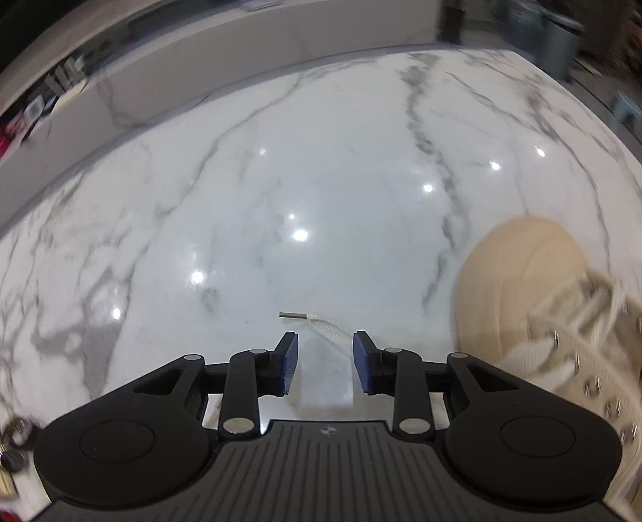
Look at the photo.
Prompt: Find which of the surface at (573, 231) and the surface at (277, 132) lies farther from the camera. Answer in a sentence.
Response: Between the surface at (573, 231) and the surface at (277, 132), the more distant from the lens is the surface at (277, 132).

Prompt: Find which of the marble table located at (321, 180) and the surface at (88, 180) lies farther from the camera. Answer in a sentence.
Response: Between the marble table located at (321, 180) and the surface at (88, 180), the more distant from the lens is the surface at (88, 180).

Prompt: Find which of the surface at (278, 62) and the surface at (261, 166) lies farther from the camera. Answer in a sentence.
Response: Between the surface at (278, 62) and the surface at (261, 166), the more distant from the lens is the surface at (278, 62).

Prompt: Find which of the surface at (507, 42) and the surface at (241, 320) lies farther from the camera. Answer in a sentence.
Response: Between the surface at (507, 42) and the surface at (241, 320), the more distant from the lens is the surface at (507, 42).

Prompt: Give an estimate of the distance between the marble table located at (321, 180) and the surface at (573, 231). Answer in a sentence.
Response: Going straight from the marble table located at (321, 180) to the surface at (573, 231) covers 236 millimeters.

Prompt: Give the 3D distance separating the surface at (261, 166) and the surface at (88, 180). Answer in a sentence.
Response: The Euclidean distance from the surface at (261, 166) to the surface at (88, 180) measures 255 millimeters.

